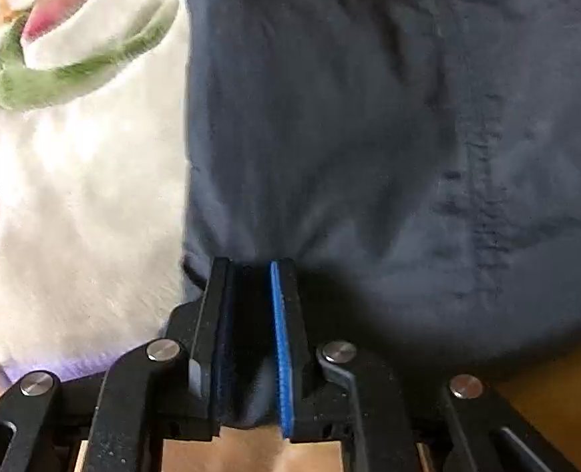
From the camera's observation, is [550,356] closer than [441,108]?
Yes

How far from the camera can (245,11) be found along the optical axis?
136 millimetres

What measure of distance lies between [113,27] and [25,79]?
0.05 metres

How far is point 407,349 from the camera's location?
116mm

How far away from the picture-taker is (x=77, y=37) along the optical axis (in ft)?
0.57

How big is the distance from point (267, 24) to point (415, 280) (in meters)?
0.10

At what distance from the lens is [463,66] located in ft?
0.47

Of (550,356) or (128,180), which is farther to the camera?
(128,180)

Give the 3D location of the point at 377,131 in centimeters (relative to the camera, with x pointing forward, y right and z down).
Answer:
(13.4, 3.0, -3.4)

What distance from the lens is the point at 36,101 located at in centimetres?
15.8

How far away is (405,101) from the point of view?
0.14 meters

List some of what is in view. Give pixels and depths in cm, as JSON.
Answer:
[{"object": "big dark navy fleece garment", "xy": [432, 73], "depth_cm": 14.3}]

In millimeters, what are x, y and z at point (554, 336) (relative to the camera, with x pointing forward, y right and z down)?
(113, 86, 36)

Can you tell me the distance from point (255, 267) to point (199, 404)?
0.184 ft

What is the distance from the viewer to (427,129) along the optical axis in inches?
5.36

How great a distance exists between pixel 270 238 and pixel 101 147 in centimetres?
8.1

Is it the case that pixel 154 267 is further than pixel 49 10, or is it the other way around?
pixel 49 10

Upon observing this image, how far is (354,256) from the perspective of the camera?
125 millimetres
